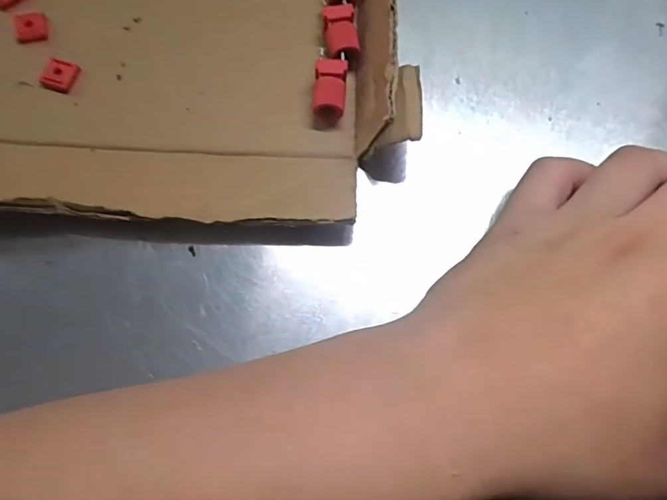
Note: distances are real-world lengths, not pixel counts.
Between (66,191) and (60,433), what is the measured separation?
10.1cm

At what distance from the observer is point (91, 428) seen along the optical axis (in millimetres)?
202

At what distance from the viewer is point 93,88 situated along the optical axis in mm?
219

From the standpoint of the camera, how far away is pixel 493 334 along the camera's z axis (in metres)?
0.141

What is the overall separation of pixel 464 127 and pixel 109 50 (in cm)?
31.2

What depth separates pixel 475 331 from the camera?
0.470 feet

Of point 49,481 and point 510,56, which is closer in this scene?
point 49,481

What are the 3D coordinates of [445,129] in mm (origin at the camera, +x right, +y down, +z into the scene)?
(101, -108, 441)

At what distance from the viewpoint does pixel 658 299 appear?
13.8 cm

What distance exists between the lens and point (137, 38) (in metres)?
0.230

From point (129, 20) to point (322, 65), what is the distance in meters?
0.097

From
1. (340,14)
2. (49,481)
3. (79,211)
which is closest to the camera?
(49,481)

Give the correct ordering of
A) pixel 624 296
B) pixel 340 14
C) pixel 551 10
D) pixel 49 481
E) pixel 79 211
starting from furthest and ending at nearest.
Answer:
pixel 551 10, pixel 340 14, pixel 79 211, pixel 49 481, pixel 624 296

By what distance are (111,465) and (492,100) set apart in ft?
1.273

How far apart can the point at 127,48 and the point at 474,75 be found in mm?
293

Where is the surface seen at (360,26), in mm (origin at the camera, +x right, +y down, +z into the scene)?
(12, -101, 223)

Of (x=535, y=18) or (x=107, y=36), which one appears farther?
(x=535, y=18)

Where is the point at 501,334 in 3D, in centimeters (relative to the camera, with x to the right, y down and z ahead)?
(4.8, 2.4, 14.0)

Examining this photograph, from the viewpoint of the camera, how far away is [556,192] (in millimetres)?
185

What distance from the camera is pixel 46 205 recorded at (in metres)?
0.192

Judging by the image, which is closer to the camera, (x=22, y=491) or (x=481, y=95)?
(x=22, y=491)

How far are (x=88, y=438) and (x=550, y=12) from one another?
42.3 cm

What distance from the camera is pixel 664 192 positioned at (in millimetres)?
168
